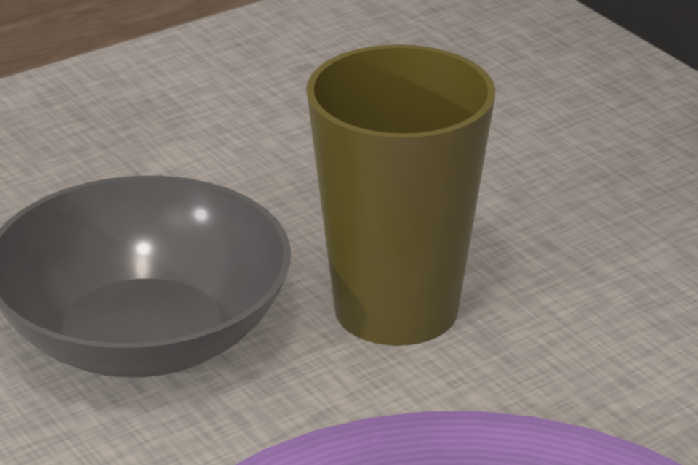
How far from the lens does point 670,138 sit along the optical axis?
0.984 metres

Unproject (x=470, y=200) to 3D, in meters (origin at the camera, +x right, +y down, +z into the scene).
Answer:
(0.049, -0.013, 0.812)

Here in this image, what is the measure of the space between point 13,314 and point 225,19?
335mm

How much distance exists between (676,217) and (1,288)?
0.310 m

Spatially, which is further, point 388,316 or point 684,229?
point 684,229

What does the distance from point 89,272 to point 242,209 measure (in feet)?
0.235

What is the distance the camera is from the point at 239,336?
0.802m

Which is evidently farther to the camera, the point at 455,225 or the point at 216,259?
the point at 216,259

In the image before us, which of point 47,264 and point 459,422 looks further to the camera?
point 47,264

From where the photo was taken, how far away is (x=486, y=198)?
36.89 inches

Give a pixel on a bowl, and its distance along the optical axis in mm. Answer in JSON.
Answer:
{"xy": [140, 273], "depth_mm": 875}

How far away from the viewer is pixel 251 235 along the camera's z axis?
860mm

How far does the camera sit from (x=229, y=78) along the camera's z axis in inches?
40.62

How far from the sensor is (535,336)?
84.7 cm

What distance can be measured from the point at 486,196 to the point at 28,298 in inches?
8.84

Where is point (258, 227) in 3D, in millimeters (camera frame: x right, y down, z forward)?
(-39, -2, 857)

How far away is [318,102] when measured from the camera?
81.4 cm

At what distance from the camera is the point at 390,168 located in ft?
2.565
